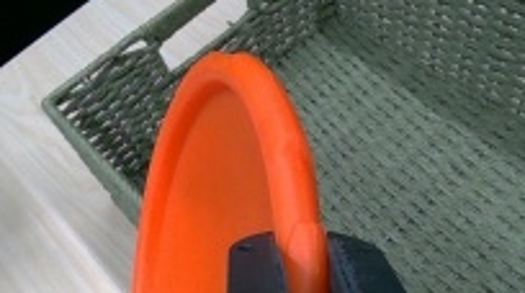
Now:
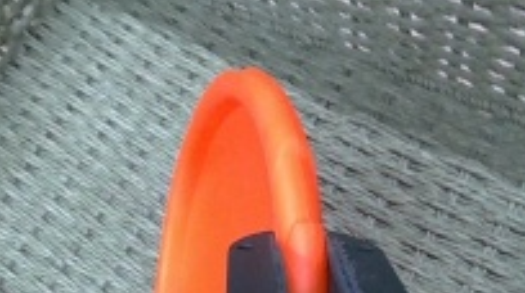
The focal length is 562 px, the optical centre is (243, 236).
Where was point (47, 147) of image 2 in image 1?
hidden
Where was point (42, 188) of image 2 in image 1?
hidden
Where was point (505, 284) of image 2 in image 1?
out of view
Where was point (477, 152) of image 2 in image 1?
out of view
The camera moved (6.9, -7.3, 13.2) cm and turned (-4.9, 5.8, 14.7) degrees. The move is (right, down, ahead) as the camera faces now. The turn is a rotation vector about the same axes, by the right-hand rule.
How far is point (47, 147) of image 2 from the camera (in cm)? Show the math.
Match in image 1: hidden, so can't triangulate
Depth by eye ≈ 30.9 cm
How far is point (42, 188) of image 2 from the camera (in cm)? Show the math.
Match in image 1: hidden, so can't triangulate
Depth by eye ≈ 30.2 cm
